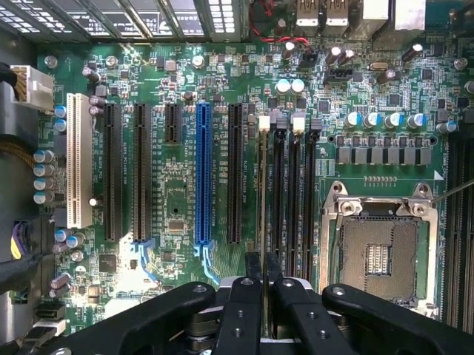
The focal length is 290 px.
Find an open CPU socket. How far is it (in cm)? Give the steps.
Location: (379, 252)
Endpoints: (320, 245), (436, 249)
Size in the image = sqrt((436 - 320)**2 + (249 - 245)**2) = 116 px
Physical size ~ 7.7 cm
Distance from the camera = focal length * physical size / size in the image = 290 * 7.7 / 116 = 19.2 cm
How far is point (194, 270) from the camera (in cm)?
19.6
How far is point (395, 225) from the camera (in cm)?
19.0
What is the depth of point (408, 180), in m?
0.190
